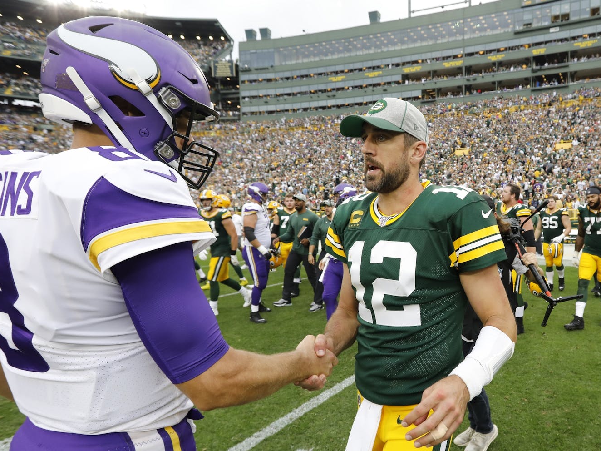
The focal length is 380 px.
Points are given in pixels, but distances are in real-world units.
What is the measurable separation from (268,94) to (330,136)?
1632 cm

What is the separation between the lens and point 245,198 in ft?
102

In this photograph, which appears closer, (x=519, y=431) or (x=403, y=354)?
(x=403, y=354)

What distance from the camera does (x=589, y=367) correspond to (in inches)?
195

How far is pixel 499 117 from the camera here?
116 ft

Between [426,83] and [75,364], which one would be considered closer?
[75,364]

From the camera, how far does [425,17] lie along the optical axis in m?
47.6

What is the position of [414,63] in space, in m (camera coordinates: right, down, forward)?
(14.23, -20.21, 47.59)

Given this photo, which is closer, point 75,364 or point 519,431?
point 75,364

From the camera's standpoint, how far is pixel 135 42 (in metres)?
1.42

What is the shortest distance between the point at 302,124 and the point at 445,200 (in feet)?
157

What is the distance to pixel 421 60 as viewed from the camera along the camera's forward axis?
47.4 meters

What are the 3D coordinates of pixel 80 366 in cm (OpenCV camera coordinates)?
(-62, 40, 107)

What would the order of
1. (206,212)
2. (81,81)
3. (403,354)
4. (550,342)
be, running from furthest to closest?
(206,212), (550,342), (403,354), (81,81)

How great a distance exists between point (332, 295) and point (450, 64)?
4838 cm

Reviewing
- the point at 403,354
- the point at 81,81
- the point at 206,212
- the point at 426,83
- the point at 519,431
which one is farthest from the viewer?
the point at 426,83

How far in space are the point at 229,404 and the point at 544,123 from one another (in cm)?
3852

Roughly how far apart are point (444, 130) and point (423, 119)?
122 ft

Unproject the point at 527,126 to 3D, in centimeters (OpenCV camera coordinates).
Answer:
(1922, -841, 3238)

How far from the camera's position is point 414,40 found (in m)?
48.2

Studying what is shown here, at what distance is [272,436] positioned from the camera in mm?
3639

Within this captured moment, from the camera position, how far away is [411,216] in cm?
202

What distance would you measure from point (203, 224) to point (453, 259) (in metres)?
1.35
